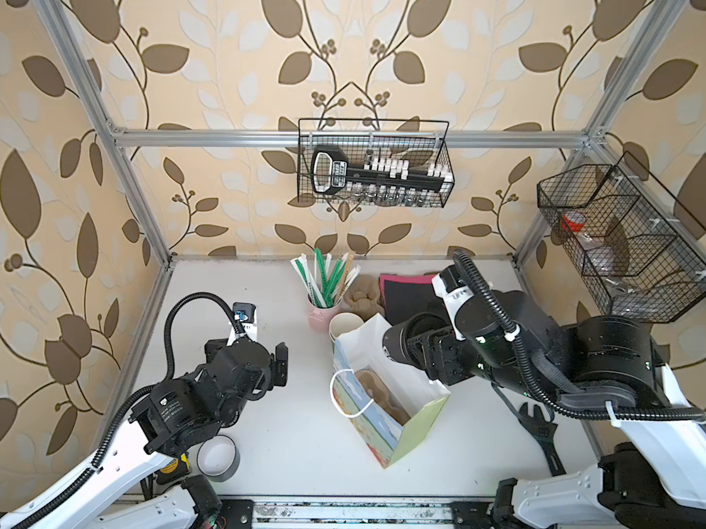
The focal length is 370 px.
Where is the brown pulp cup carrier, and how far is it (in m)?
(376, 388), 0.906 m
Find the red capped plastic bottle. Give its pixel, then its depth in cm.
(572, 220), 88.9 cm
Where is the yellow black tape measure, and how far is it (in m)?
(173, 470), 0.795 m
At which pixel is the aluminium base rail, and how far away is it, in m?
(241, 521), 0.752 m
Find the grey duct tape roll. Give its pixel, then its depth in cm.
(218, 457), 84.1 cm
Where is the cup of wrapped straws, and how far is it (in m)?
(324, 280), 0.991 m
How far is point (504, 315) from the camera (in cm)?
34.3
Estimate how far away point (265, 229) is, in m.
1.174
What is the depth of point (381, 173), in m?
0.839
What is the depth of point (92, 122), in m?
0.891
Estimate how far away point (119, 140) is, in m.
0.937
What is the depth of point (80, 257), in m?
0.839
